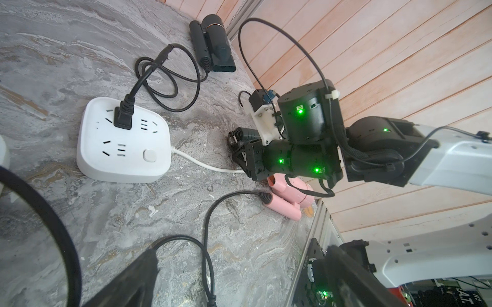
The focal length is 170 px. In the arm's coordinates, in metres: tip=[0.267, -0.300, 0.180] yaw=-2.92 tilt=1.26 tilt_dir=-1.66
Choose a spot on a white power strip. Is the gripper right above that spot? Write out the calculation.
White power strip: at (120, 155)
Spot straight below the gripper: (139, 278)
Offset right in the picture ≈ -0.068 m
Offset up in the picture ≈ 0.107 m
Picture right, in the arm's axes = (cos(yaw), sin(yaw)) = (cos(-2.92), sin(-2.92)) = (-0.976, -0.220)
Picture up, in the arm's axes = (-sin(yaw), cos(yaw)) = (0.220, -0.976)
Move = offset right × picture right + offset up × picture up = -0.068 × (-0.976, -0.220) + 0.107 × (0.220, -0.976) = (0.090, -0.089) m
Goal = tip + move = (0.267, -0.300) + (0.090, -0.089) = (0.357, -0.389) m
Length of the move = √(0.090² + (-0.089)²) = 0.127 m
Lined up (within 0.02 m)? 0.127 ≥ 0.02, so no
